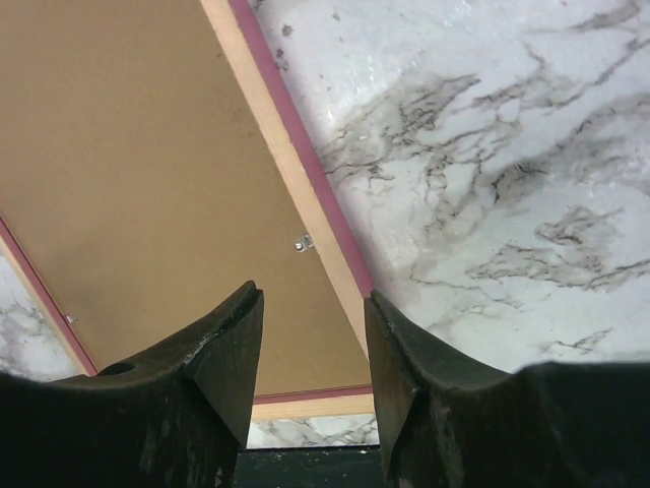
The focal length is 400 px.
(1) Is pixel (329, 287) in front of pixel (566, 211), as seen from the camera? (yes/no)
Solution: no
(2) Depth of pixel (536, 271) from the viewer? Round it.
Solution: That's 0.20 m.
(3) Compute the norm of the vector from pixel (329, 287) to pixel (536, 271). Round it.
Solution: I get 0.11 m.
(4) How far is pixel (387, 260) from where the picture was taken? Round it.
Solution: About 0.23 m from the camera.
(5) From the camera, how far is pixel (289, 190)? Round it.
Solution: The camera is 0.22 m from pixel (289, 190).
(6) Estimate how far pixel (376, 367) lies from pixel (484, 209) in the physical scene. Round it.
Solution: Close to 0.12 m.
(7) depth of pixel (376, 367)
Round it.
Solution: Roughly 0.11 m.
